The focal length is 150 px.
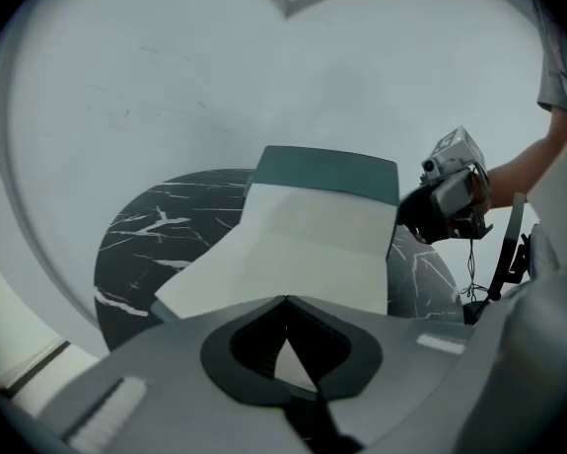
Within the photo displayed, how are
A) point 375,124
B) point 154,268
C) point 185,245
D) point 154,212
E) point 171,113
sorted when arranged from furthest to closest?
1. point 375,124
2. point 171,113
3. point 154,212
4. point 185,245
5. point 154,268

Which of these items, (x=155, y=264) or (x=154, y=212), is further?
(x=154, y=212)

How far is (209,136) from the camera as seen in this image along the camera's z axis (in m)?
0.475

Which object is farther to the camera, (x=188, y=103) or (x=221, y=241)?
(x=188, y=103)

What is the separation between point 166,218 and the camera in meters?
0.225

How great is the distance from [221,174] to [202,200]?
247 millimetres

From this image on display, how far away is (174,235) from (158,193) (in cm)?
19.7

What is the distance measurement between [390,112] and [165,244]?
2.750ft

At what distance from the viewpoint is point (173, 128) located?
1.126 feet

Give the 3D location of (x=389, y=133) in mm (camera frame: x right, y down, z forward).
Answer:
(450, -398, 484)

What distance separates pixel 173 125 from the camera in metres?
0.338

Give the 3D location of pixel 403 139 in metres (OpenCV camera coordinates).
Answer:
(0.506, -0.371, 0.465)

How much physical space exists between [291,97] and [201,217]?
72.3cm

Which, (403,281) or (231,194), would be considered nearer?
(403,281)

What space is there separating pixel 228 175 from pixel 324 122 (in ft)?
1.614

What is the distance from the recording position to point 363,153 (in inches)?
22.50

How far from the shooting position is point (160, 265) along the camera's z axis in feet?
0.479

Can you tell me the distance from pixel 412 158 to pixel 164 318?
0.857 meters

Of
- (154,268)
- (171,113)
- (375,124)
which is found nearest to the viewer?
(154,268)

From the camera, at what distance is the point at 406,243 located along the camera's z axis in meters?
0.304

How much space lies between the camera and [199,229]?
220mm

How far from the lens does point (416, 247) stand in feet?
0.970

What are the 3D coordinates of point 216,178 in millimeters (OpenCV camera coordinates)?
(-224, -162, 461)
